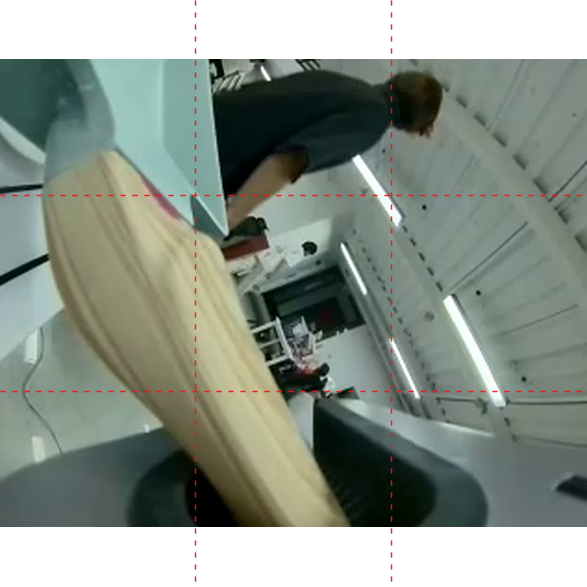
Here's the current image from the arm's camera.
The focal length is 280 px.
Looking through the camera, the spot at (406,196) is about 3.30 meters away.
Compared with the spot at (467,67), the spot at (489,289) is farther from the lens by 0.91 meters.
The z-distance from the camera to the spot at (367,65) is 2.67 meters.
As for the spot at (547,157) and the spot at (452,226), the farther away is the spot at (452,226).
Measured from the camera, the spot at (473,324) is 2.92 meters away.
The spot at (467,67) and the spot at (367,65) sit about 1.57 meters from each other.
